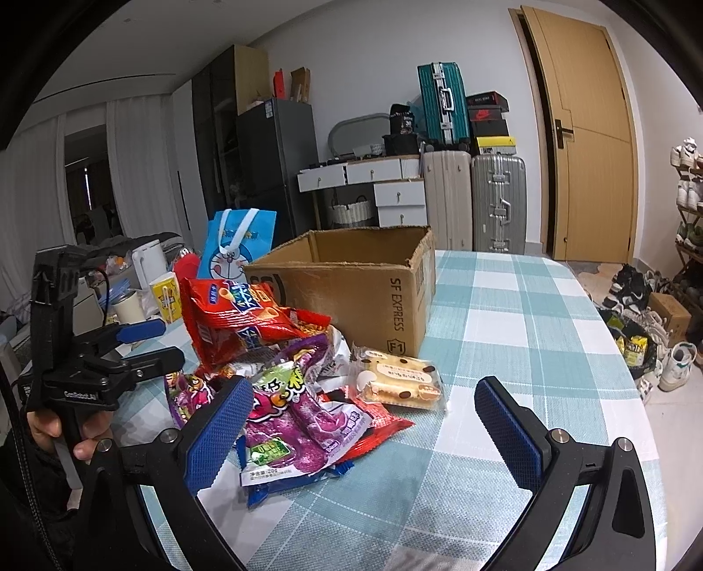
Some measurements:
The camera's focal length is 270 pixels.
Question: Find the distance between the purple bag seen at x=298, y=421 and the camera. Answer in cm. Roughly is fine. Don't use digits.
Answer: sixteen centimetres

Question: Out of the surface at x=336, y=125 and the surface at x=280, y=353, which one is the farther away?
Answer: the surface at x=336, y=125

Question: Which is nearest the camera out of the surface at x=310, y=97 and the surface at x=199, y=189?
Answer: the surface at x=310, y=97

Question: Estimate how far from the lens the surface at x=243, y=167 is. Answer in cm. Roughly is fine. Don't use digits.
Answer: two hundred sixty-seven centimetres

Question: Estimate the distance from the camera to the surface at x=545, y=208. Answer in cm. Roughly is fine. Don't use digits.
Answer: two hundred eleven centimetres

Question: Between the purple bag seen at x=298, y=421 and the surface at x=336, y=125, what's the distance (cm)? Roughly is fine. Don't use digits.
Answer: three hundred twenty-three centimetres

